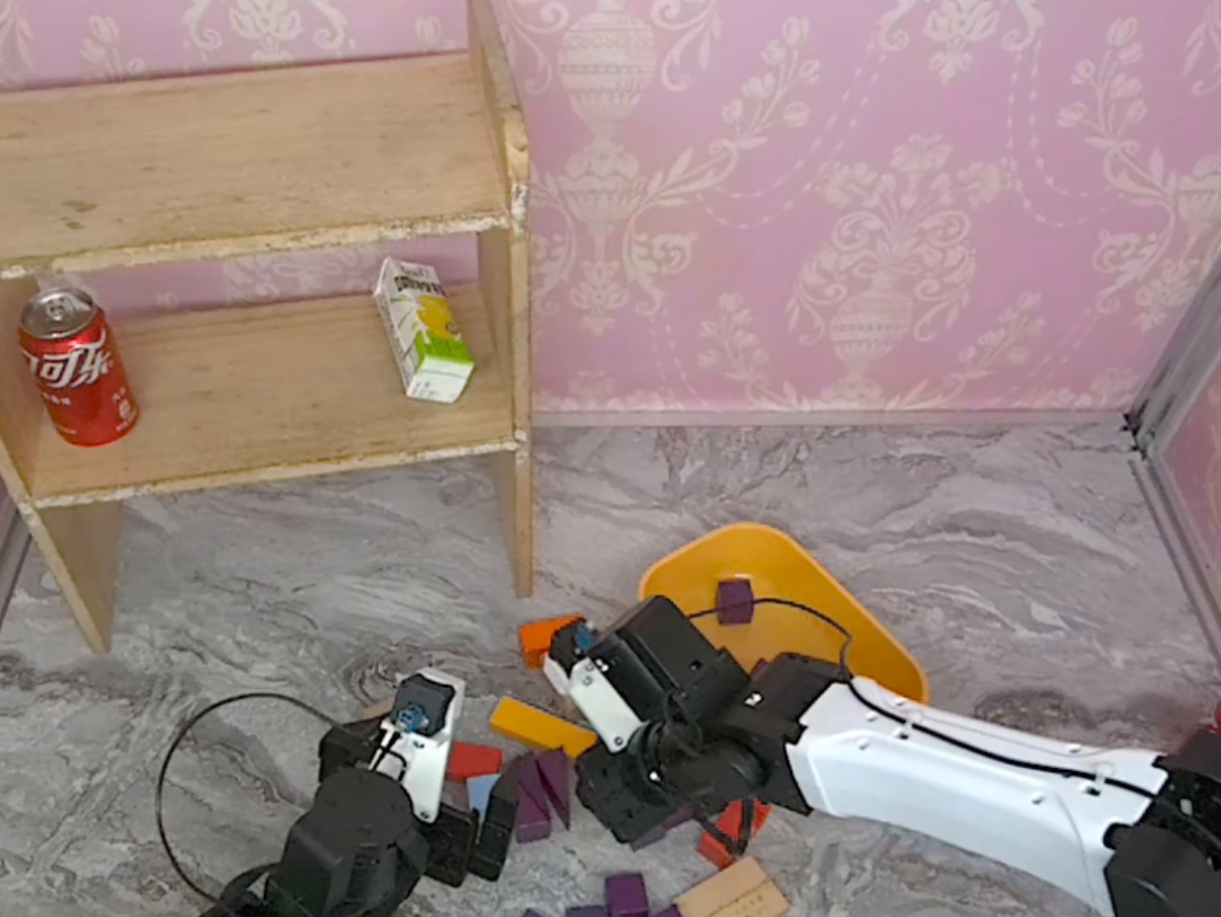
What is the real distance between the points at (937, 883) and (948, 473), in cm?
44.8
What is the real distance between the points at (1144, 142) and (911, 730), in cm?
70.0
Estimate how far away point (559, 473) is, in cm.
119.2
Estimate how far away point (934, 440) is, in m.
1.22
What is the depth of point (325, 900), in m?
0.63
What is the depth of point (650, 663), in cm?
70.2
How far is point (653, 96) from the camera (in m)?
0.97
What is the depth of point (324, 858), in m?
0.62
